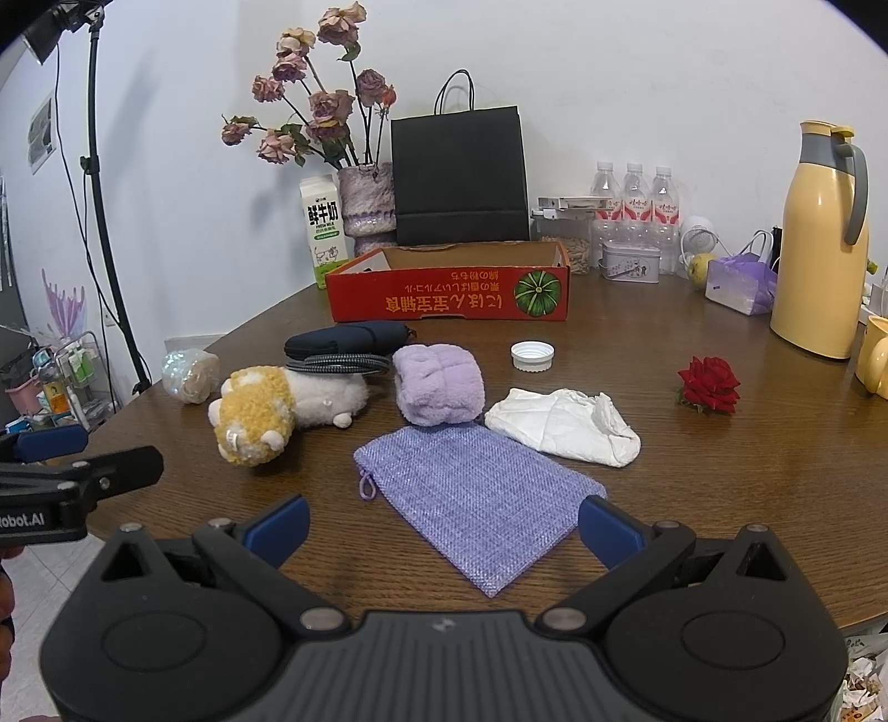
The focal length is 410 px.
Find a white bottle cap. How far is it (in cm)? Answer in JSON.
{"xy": [533, 356], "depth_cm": 37.5}
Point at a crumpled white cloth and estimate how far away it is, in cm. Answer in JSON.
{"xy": [564, 425], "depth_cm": 28.2}
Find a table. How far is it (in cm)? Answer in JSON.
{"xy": [750, 500], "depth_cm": 20.6}
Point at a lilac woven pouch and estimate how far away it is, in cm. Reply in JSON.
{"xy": [478, 500], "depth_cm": 23.6}
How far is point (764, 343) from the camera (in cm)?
41.0
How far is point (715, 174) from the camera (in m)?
0.625
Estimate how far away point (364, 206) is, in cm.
73.3
